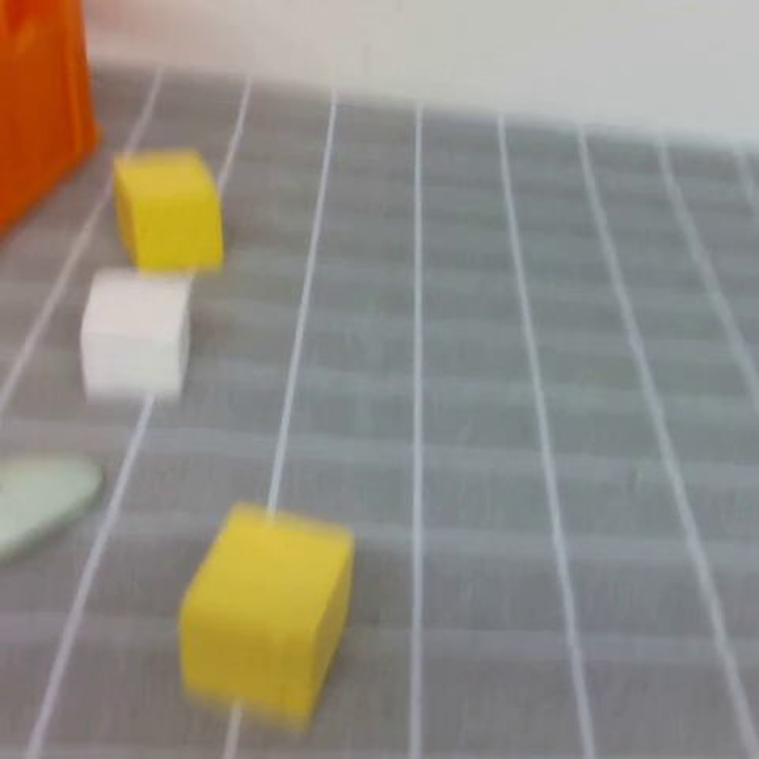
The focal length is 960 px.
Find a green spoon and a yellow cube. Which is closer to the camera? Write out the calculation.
Green spoon: pixel (48, 490), depth ~ 29.8 cm
Yellow cube: pixel (264, 601), depth ~ 24.8 cm
Comparison: 24.8 < 29.8
Answer: yellow cube
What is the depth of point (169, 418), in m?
0.346
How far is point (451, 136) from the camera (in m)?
0.558
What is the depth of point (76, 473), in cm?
30.9
